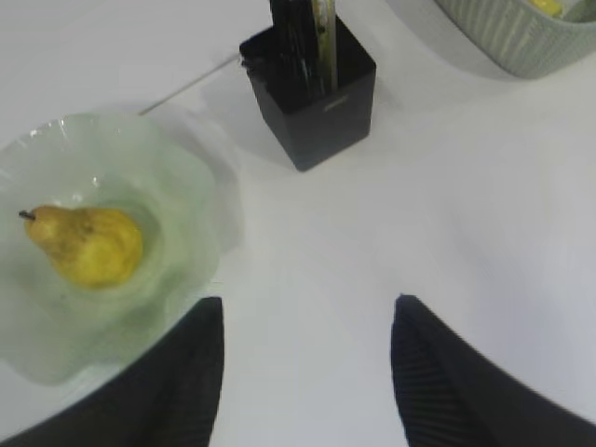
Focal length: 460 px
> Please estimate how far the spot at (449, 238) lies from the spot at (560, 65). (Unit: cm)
approx. 17.9 cm
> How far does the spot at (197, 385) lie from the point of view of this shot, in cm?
approx. 9.6 cm
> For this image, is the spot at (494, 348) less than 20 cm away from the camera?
no
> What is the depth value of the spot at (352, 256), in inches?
approx. 15.0 in
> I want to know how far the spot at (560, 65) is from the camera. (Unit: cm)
approx. 39.5 cm
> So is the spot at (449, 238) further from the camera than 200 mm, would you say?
yes
